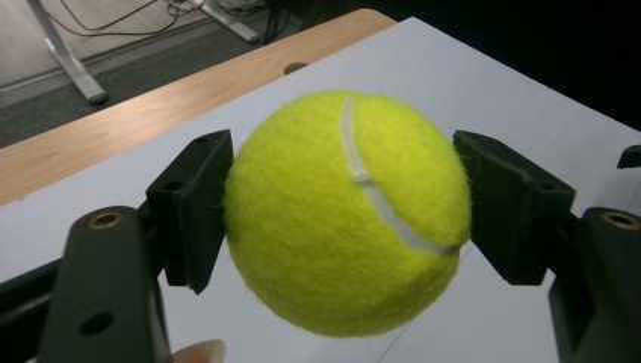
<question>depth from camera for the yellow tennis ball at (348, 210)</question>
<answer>7.2 cm.</answer>
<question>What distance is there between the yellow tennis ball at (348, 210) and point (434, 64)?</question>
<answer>48.3 cm.</answer>
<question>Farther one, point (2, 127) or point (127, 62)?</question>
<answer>Point (127, 62).</answer>
